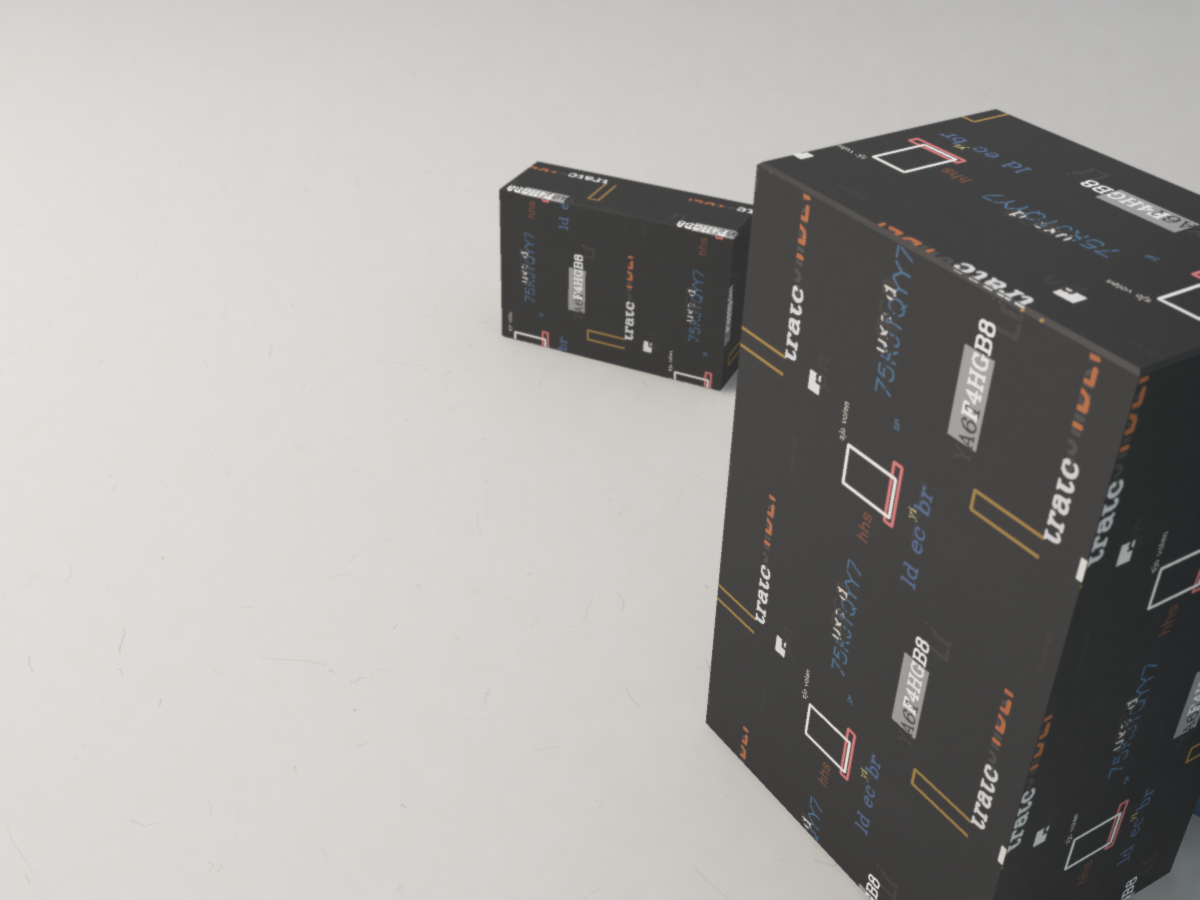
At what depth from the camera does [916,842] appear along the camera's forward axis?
29.4 centimetres

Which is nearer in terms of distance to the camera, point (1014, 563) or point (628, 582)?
point (1014, 563)

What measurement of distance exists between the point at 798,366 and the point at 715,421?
0.206m

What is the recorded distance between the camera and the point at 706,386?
50.7 cm

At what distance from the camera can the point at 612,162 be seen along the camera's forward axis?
690 mm

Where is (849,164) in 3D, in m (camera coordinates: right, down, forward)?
(0.050, -0.057, 0.276)

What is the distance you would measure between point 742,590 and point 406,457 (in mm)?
173

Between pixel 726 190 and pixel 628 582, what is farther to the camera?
pixel 726 190

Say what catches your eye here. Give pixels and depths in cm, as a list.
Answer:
- box (624, 272): 49.7 cm

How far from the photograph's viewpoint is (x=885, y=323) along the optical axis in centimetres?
25.6

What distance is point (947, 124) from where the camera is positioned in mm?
296

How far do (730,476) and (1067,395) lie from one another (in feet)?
0.351

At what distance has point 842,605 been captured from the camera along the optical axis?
29.3cm

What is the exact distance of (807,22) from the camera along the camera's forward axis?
2.953 feet

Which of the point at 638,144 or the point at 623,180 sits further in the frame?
the point at 638,144

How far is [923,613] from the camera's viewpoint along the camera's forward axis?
0.270 m

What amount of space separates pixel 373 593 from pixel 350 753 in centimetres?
6.4

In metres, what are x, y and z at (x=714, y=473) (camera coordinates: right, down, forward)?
(0.039, 0.008, 0.462)
